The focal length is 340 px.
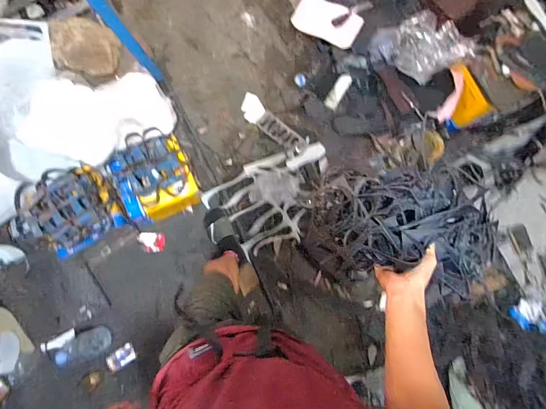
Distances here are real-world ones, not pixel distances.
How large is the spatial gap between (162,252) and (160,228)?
0.100 metres

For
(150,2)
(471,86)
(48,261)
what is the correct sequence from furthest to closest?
(150,2) > (471,86) > (48,261)

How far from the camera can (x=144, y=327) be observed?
1.317m

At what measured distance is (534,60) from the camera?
55.77 inches

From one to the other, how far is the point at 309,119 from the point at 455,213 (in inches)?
41.84

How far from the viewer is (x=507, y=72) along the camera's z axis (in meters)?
1.345

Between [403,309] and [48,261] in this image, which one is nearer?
[403,309]

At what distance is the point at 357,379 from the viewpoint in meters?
1.333

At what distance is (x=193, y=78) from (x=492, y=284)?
1540 mm

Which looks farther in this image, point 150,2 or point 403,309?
point 150,2

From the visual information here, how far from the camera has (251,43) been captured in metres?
1.576

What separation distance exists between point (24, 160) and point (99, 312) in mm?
648

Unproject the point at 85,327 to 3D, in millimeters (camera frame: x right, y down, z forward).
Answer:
(-713, 465, 1259)

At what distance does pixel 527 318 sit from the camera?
137.1cm

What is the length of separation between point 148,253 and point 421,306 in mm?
1102

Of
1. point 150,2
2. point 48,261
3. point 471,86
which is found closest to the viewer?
point 48,261

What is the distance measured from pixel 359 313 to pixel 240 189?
71.9 cm

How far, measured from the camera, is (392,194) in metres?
0.562

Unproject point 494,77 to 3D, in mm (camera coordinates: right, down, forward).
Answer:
(875, -503, 1371)

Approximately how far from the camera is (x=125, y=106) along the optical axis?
1232 millimetres

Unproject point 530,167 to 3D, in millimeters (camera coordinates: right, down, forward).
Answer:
(1145, -166, 1547)

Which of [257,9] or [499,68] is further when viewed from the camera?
[257,9]

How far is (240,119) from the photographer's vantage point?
4.987 feet
